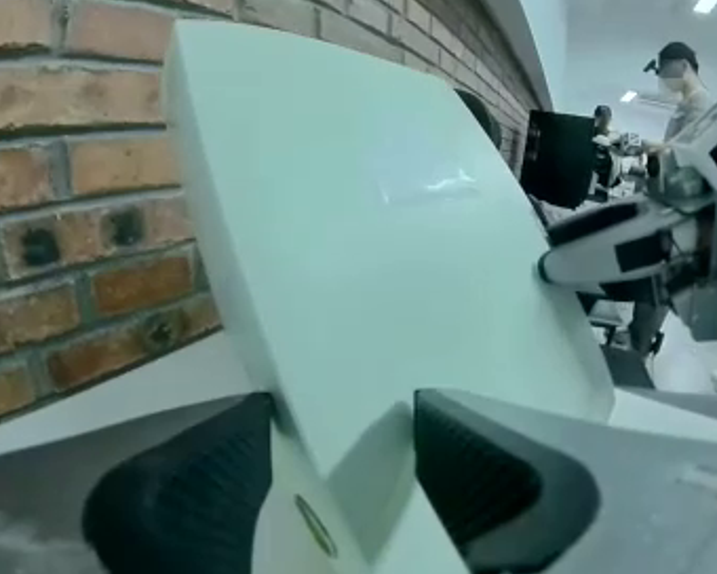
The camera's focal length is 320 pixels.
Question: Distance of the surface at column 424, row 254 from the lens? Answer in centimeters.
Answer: approx. 12.4 centimeters

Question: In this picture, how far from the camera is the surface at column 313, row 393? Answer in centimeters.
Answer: approx. 9.5 centimeters

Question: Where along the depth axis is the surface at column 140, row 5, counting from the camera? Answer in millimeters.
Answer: approx. 167 millimeters

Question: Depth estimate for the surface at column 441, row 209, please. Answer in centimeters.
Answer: approx. 13.4 centimeters

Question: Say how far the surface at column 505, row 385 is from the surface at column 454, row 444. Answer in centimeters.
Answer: approx. 6.2 centimeters

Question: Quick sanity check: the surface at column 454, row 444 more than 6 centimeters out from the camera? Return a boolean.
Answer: true

